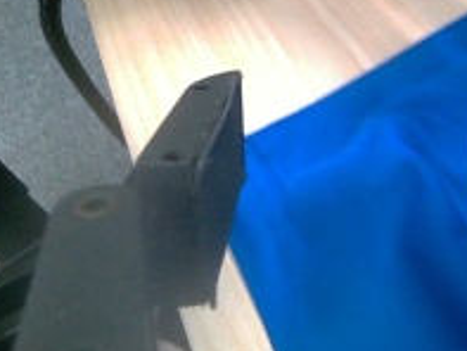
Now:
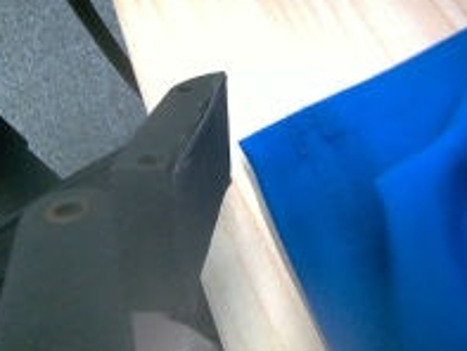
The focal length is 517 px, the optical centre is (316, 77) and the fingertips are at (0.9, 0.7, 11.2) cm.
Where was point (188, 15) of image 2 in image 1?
[161, 70]
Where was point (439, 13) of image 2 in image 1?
[352, 58]
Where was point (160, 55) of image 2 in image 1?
[140, 107]
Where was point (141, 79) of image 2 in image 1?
[127, 130]
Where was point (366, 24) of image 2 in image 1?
[297, 70]
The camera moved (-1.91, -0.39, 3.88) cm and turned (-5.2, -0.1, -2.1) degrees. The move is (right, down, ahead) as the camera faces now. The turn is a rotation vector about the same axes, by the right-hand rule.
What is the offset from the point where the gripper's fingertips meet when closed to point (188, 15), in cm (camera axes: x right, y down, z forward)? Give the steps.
Same point in image 1: (161, 70)
Lens distortion: small
Corrected for the turn = (161, 70) rotated by (5.2, 0.1, 2.1) degrees = (162, 17)
Shift in x = 162 − 188 = -26 px
Pixels from centre = 162 − 316 = -154 px
Depth = (focal length × move right − pixels from centre × move ahead) ÷ shift = (517 × (-1.91) − (-154) × 3.88) ÷ (-26) = (-987.47 − (-597.52)) ÷ (-26) = -389.95 ÷ (-26) = 15.0 cm
Right of the camera = (x − centre x) × depth ÷ focal length = (188 − 316) × 15.0 ÷ 517 = -3.7 cm
Down from the camera = (y − centre y) × depth ÷ focal length = (15 − 77) × 15.0 ÷ 517 = -1.8 cm
Offset = (right, down, depth) − fingertips = (-3.7, -1.8, 15.0) − (0.9, 0.7, 11.2) = (-4.6, -2.5, 3.8) cm
Between the fingers? no
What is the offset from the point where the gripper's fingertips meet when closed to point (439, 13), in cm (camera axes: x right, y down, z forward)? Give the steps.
Same point in image 1: (352, 58)
Lens distortion: small
Corrected for the turn = (352, 58) rotated by (5.2, 0.1, 2.1) degrees = (355, 12)
Shift in x = 355 − 439 = -84 px
Pixels from centre = 355 − 316 = 39 px
Depth = (focal length × move right − pixels from centre × move ahead) ÷ shift = (517 × (-1.91) − 39 × 3.88) ÷ (-84) = (-987.47 − 151.32) ÷ (-84) = -1138.79 ÷ (-84) = 13.6 cm
Right of the camera = (x − centre x) × depth ÷ focal length = (439 − 316) × 13.6 ÷ 517 = 3.2 cm
Down from the camera = (y − centre y) × depth ÷ focal length = (13 − 77) × 13.6 ÷ 517 = -1.7 cm
Offset = (right, down, depth) − fingertips = (3.2, -1.7, 13.6) − (0.9, 0.7, 11.2) = (2.3, -2.4, 2.4) cm
Between the fingers? no
